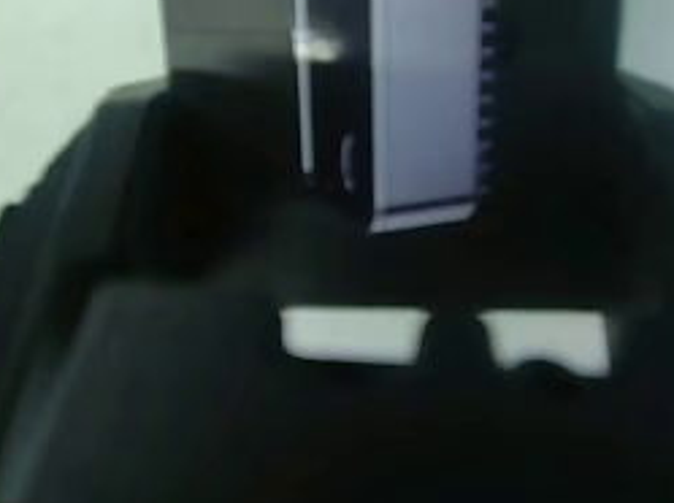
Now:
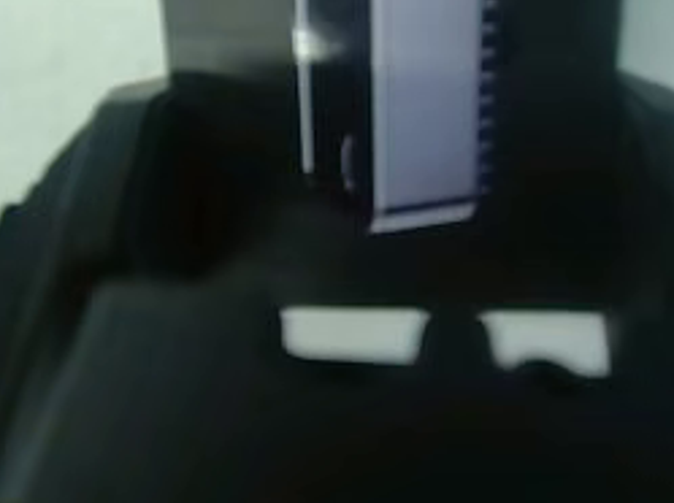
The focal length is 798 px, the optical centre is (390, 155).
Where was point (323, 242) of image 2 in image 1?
moved
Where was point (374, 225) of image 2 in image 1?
moved
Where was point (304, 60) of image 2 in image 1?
moved
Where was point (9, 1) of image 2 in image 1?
out of view
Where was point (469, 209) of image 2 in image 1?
moved
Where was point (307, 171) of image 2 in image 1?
moved
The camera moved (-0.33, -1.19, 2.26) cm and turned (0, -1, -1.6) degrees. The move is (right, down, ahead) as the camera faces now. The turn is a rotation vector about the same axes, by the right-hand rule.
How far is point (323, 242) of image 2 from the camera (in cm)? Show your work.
Same point in image 1: it moved, so can't triangulate
Depth by eye ≈ 10.1 cm
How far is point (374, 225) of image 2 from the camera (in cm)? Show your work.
Same point in image 1: it moved, so can't triangulate
Depth by eye ≈ 10.0 cm
